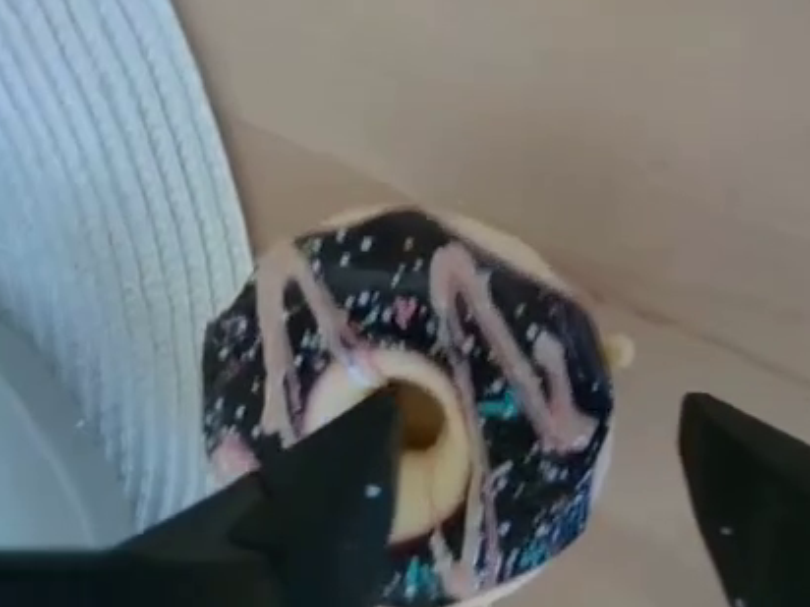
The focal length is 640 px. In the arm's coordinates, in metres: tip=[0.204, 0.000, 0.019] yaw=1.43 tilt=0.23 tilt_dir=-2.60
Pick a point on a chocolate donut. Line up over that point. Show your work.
Chocolate donut: pixel (453, 374)
Where the gripper would land: (552, 416)
Error right in the picture: about -0.015 m
Error up in the picture: about 0.010 m
Picture right, in the arm's axes = (cos(yaw), sin(yaw)) = (cos(1.43), sin(1.43)) = (0.140, 0.990)
Picture up, in the arm's axes = (-sin(yaw), cos(yaw)) = (-0.990, 0.140)
Move = error right * picture right + error up * picture up = -0.015 * (0.140, 0.990) + 0.010 * (-0.990, 0.140) = (-0.012, -0.013) m
Goal = tip + move = (0.204, 0.000) + (-0.012, -0.013) = (0.192, -0.013) m
Distance to move = sqrt((-0.012)^2 + (-0.013)^2) = 0.018 m
Lined up to begin with (within 0.02 m)? 0.018 < 0.02, so yes
